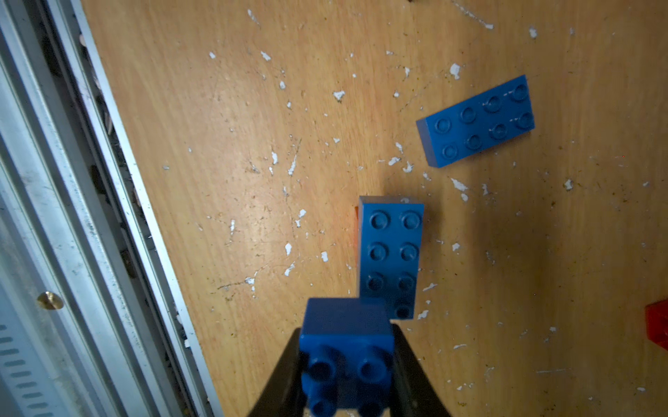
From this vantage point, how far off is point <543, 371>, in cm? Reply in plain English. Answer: From the viewpoint of this photo, point <543, 371> is 20.9 centimetres away.
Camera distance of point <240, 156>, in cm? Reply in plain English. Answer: Point <240, 156> appears at a camera distance of 16.8 centimetres.
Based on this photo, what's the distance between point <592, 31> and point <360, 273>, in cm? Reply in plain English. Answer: The 3D distance between point <592, 31> and point <360, 273> comes to 20.7 centimetres.
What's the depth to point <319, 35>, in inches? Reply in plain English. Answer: Relative to the camera, point <319, 35> sits at a depth of 5.9 inches.
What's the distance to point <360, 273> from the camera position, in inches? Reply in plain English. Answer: Along the camera's viewing axis, point <360, 273> is 4.7 inches out.
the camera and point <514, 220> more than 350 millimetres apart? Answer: no
